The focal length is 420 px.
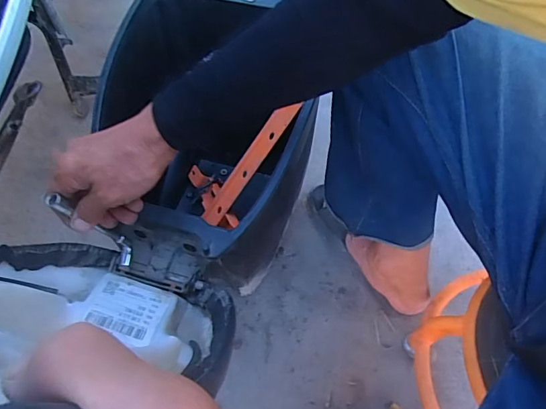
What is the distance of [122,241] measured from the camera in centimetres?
48.0

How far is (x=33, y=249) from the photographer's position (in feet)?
1.488

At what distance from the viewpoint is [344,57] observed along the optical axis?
342mm

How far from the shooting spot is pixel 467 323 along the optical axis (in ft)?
1.668

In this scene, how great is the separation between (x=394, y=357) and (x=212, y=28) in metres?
0.560

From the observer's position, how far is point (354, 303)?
697mm

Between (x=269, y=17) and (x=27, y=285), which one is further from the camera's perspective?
(x=27, y=285)

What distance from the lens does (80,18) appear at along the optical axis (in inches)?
38.15

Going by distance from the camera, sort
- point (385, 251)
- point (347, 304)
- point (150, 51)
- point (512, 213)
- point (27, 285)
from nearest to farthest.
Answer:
point (512, 213) → point (27, 285) → point (150, 51) → point (385, 251) → point (347, 304)

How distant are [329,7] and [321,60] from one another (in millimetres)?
43

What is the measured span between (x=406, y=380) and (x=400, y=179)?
1.061ft

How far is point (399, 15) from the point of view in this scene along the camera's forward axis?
0.312 m

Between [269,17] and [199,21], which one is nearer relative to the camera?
[269,17]

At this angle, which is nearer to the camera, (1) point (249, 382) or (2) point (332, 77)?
(2) point (332, 77)

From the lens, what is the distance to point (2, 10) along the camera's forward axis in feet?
1.702

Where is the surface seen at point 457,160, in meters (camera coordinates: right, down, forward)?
(0.178, -0.042, 0.408)

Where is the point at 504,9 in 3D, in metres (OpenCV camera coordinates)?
(0.154, -0.130, 0.282)

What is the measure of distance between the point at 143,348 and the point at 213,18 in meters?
0.439

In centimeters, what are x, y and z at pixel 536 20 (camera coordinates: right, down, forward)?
(18.0, -12.6, 28.8)

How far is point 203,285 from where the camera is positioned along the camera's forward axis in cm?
49.0

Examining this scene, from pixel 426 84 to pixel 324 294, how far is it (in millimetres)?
404

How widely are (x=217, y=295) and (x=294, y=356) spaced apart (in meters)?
0.247

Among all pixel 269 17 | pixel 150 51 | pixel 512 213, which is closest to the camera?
pixel 269 17
